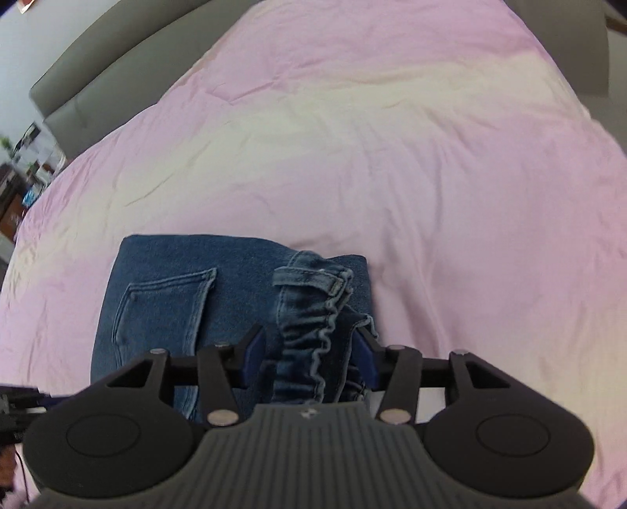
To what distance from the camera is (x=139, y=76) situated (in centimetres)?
69.4

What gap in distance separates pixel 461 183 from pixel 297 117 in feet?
0.882

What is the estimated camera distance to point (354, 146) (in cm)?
34.8

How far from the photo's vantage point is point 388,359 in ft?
0.305

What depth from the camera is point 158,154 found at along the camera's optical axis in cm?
51.3

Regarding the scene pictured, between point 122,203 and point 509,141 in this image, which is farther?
point 122,203

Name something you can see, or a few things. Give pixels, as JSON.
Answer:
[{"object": "bunched elastic waistband", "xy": [310, 325]}, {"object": "grey headboard", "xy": [98, 67]}, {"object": "cluttered nightstand", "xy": [20, 165]}, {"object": "pants", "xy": [169, 298]}]

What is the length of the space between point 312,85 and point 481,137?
0.292m

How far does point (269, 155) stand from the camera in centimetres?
39.0

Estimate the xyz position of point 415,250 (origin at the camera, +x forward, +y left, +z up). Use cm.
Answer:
(25.6, -9.2, 1.2)

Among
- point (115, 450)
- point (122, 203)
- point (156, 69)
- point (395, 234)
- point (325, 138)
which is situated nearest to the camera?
point (115, 450)

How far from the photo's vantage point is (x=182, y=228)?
1.226 feet

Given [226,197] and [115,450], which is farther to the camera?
[226,197]

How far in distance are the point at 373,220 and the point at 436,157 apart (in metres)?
0.116

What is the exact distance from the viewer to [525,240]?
0.223 m

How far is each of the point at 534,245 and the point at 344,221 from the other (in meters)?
0.194

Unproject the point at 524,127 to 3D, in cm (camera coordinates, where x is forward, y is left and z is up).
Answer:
(27.2, -26.7, 17.3)

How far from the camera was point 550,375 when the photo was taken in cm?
16.9
